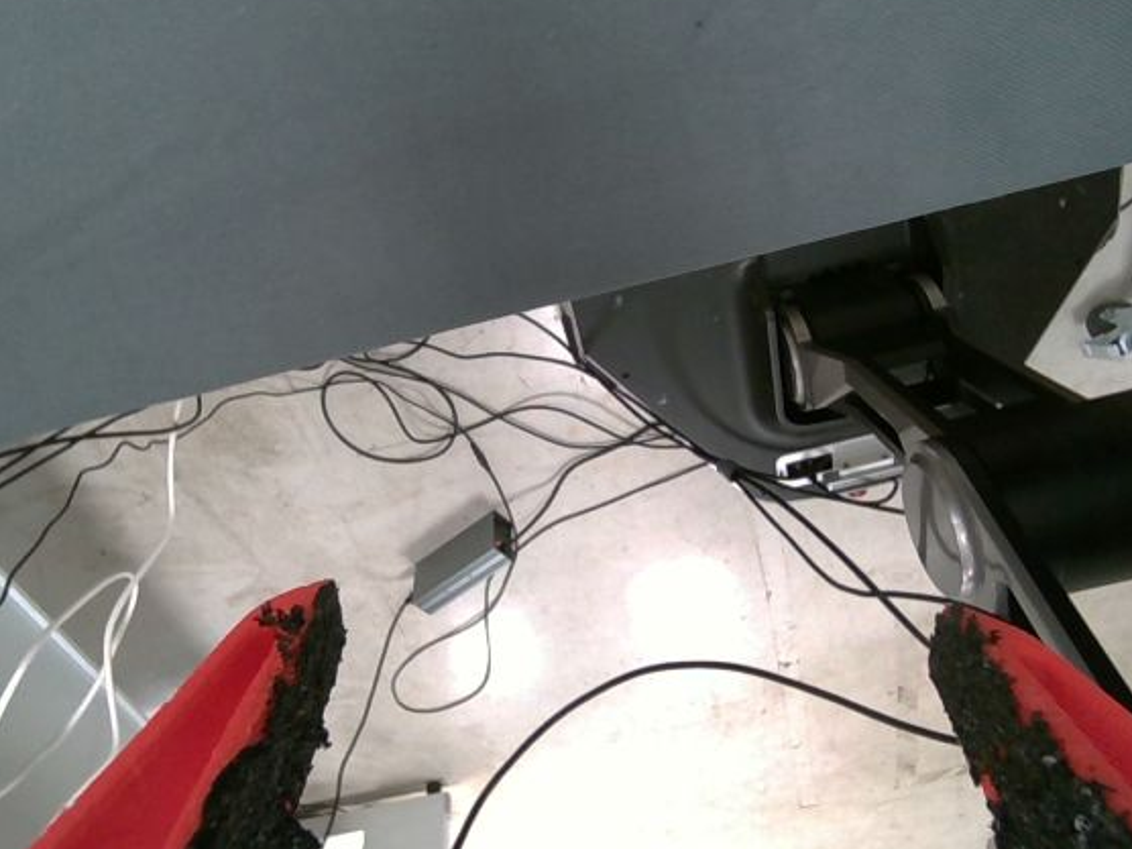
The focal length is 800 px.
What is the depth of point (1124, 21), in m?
0.207
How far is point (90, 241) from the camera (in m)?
0.213
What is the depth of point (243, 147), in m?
0.203
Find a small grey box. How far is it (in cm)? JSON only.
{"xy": [481, 548], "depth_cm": 152.3}
